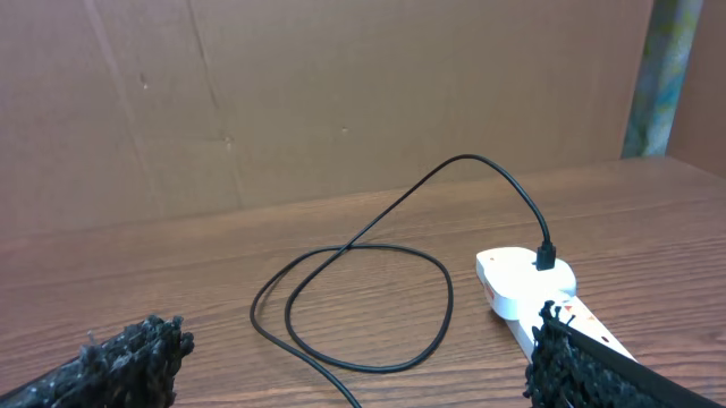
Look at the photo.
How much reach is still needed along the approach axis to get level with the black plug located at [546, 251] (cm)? 18.4 cm
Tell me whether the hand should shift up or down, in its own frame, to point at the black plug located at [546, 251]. down
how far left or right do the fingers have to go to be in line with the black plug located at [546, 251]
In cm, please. right: 15.0 cm
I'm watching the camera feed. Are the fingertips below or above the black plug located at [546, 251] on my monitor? below
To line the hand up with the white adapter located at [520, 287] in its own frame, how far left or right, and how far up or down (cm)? right: 12.9 cm, down: 11.5 cm
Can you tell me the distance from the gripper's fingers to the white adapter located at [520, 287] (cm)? 24.3 cm
